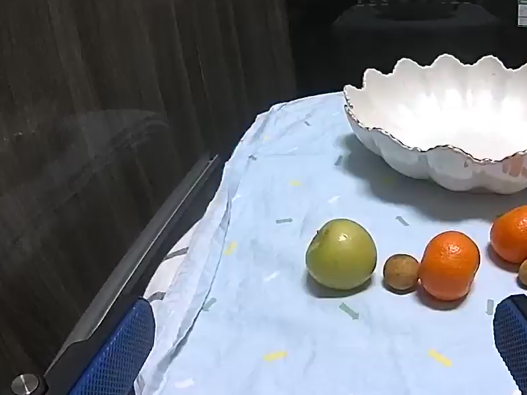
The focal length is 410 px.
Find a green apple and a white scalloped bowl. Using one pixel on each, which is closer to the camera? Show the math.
Green apple: at (341, 255), depth ≈ 26.2 cm
White scalloped bowl: at (487, 125), depth ≈ 48.5 cm
Compare the depths: 26.2 < 48.5
Answer: green apple
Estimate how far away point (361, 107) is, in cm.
45.1
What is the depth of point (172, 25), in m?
0.50
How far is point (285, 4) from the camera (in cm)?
89.4
